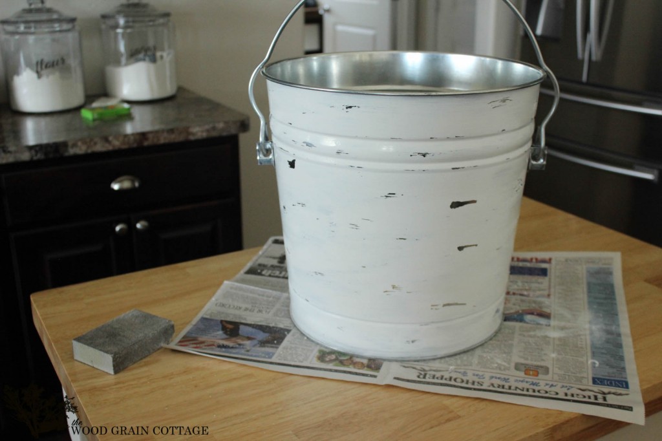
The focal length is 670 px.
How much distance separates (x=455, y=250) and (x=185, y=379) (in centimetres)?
34

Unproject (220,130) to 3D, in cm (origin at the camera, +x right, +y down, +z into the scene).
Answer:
(-27, -22, 162)

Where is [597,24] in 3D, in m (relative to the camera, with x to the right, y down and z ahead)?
(0.92, -0.68, 2.30)

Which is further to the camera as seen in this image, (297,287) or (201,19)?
(201,19)

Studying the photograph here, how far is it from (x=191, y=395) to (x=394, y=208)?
0.30 metres

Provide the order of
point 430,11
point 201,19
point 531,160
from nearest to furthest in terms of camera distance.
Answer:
1. point 531,160
2. point 201,19
3. point 430,11

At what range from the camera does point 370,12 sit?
12.9 ft

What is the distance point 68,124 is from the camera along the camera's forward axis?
159 cm

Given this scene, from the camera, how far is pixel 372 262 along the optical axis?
738 millimetres

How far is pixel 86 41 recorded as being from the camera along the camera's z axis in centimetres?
190

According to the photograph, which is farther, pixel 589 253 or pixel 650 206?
pixel 650 206

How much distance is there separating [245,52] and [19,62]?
2.37 feet

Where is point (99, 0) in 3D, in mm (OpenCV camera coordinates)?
(-653, -620, 1875)

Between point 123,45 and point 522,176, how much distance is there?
1345 millimetres

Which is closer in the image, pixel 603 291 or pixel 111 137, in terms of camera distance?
pixel 603 291

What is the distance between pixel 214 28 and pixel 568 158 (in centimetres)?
145

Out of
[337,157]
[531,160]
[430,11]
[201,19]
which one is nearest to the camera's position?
[337,157]

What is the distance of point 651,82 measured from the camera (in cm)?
219

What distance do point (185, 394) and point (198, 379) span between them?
0.03 meters

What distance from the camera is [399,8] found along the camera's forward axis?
147 inches

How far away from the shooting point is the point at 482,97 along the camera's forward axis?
0.67 meters

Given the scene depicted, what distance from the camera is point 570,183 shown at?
2643 millimetres

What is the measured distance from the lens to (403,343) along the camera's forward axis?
2.56 ft
